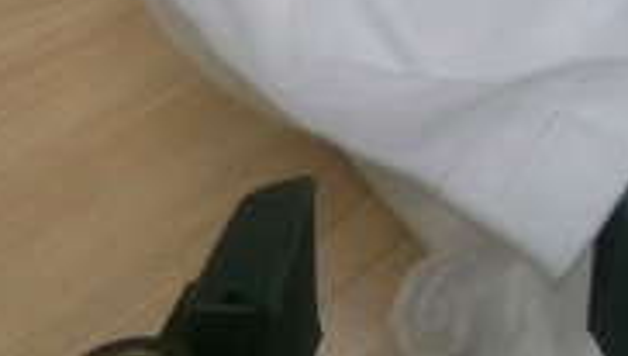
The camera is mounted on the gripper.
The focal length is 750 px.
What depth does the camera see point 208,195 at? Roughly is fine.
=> 16 cm.
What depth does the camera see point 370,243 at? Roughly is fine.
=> 15 cm.
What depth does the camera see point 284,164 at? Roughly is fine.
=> 16 cm.
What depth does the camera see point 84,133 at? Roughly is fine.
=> 18 cm.
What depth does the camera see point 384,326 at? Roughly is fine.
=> 14 cm.
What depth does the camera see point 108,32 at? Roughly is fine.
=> 19 cm.
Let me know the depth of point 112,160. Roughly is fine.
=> 17 cm.
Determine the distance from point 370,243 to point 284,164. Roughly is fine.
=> 3 cm.
